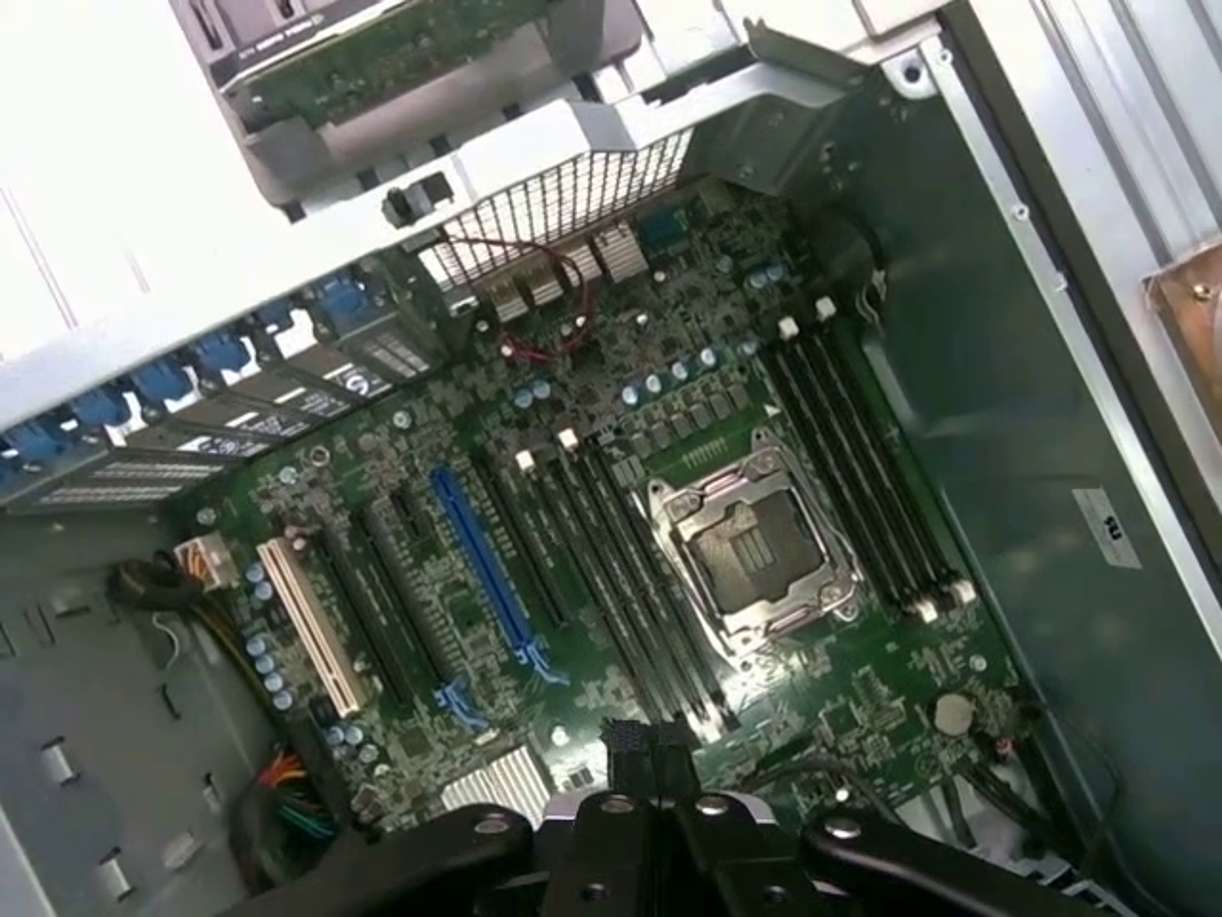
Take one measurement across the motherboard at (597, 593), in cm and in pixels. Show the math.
Real span: about 30.9 cm
Edges: (317, 735), (902, 439)
Span in the image = sqrt((902 - 317)^2 + (735 - 439)^2) = 656 px
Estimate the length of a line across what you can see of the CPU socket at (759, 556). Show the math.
Real span: about 8.2 cm
Edges: (718, 473), (794, 626)
Span in the image = sqrt((794 - 718)^2 + (626 - 473)^2) = 171 px
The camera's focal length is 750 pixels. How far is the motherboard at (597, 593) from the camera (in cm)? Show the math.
Distance = focal length * real span / span in the image = 750 * 30.9 / 656 = 35.3 cm
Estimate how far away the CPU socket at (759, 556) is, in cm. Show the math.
Distance = focal length * real span / span in the image = 750 * 8.2 / 171 = 36.0 cm
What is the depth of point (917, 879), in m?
0.090
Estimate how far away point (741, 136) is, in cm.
27.2
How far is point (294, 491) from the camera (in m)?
0.350
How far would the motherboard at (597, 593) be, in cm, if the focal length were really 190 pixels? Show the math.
Distance = focal length * real span / span in the image = 190 * 30.9 / 656 = 8.9 cm
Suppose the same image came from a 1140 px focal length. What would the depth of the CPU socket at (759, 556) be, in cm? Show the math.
Distance = focal length * real span / span in the image = 1140 * 8.2 / 171 = 54.7 cm
